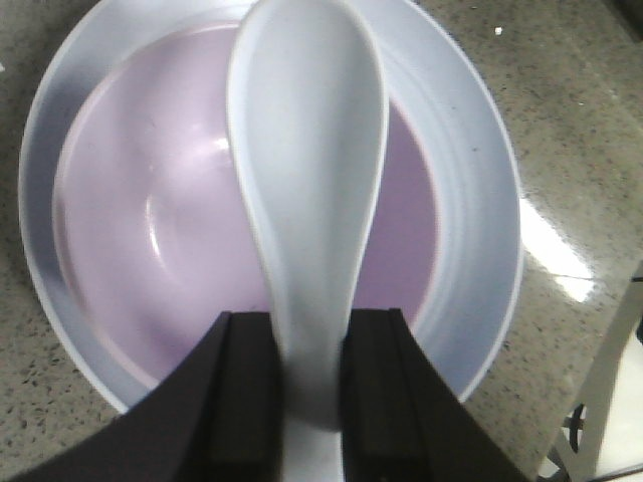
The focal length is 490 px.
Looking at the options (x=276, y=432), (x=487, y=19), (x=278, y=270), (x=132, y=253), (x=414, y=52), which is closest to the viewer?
(x=276, y=432)

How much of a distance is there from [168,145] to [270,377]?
0.140 meters

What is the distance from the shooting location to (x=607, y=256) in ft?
1.043

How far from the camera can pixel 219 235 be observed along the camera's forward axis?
8.34 inches

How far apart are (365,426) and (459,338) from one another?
0.179 m

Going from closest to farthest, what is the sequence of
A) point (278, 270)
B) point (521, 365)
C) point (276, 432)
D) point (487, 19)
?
point (276, 432)
point (278, 270)
point (521, 365)
point (487, 19)

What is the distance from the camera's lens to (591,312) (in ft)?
0.996

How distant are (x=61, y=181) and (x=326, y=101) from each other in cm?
8.8

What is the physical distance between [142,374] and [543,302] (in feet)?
0.768

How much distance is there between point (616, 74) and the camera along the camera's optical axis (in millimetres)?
353

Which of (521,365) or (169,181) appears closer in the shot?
(169,181)

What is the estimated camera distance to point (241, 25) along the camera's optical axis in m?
0.118

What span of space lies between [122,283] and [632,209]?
325 mm

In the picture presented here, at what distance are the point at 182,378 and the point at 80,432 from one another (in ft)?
0.454

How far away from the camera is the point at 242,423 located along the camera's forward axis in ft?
0.254

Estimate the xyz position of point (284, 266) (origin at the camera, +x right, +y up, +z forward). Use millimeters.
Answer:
(-5, -10, 107)

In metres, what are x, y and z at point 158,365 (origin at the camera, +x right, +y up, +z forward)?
(-0.048, -0.046, 0.158)

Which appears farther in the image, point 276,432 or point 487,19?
point 487,19

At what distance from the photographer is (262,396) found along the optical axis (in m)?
0.084

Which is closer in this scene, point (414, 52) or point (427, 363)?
point (427, 363)

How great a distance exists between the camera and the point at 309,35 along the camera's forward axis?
0.117 m

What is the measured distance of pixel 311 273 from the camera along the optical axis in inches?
4.19

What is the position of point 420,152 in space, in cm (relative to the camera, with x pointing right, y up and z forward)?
(4.4, 2.7, 19.9)
